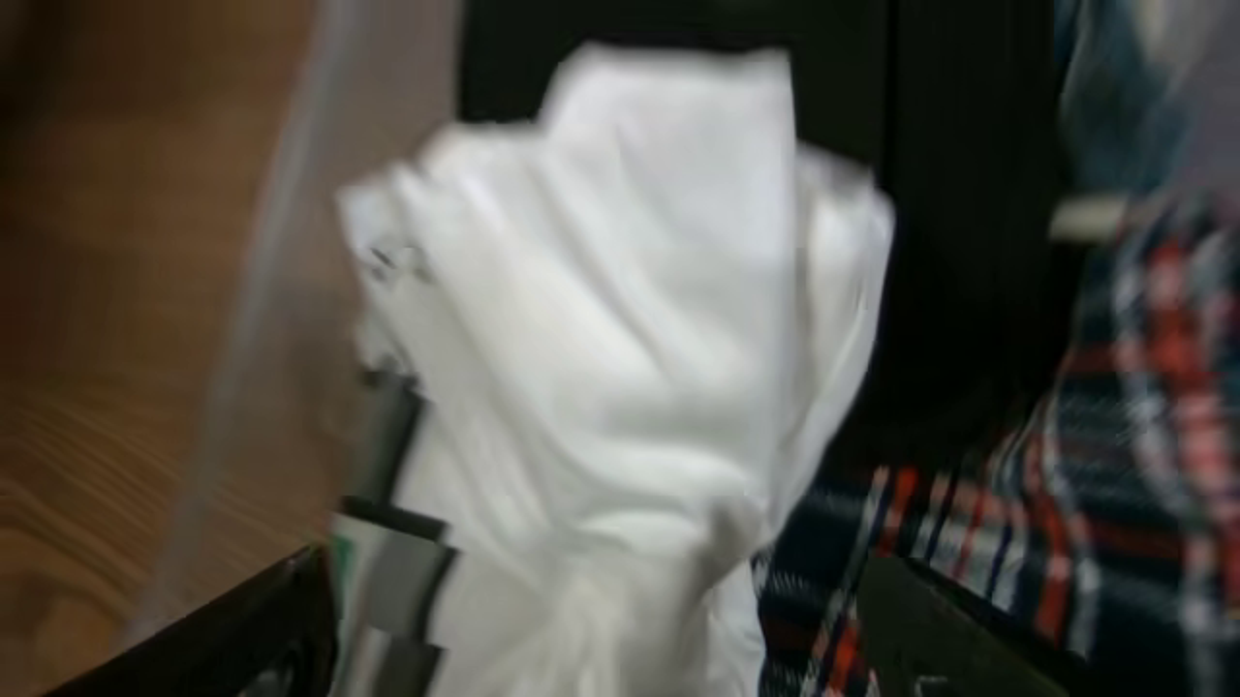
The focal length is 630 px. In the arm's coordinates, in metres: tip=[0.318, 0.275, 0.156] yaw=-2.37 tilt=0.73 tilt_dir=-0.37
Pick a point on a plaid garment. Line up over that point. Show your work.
Plaid garment: pixel (1078, 523)
Where the gripper would land: (704, 544)
Offset right in the picture ≈ 0.080 m
Offset up in the picture ≈ 0.006 m
Picture right, in the arm's axes = (cos(yaw), sin(yaw)) = (cos(-2.37), sin(-2.37)) = (-0.717, -0.697)
Picture up, in the arm's axes = (-sin(yaw), cos(yaw)) = (0.697, -0.717)
Move = offset right · picture right + offset up · picture up = 0.080 · (-0.717, -0.697) + 0.006 · (0.697, -0.717) = (-0.053, -0.060) m
New position = tip + move = (0.318, 0.275) + (-0.053, -0.060) = (0.265, 0.215) m
Length of the move = √((-0.053)² + (-0.060)²) = 0.080 m
Lined up before moving (within 0.02 m)? 0.080 ≥ 0.02, so no
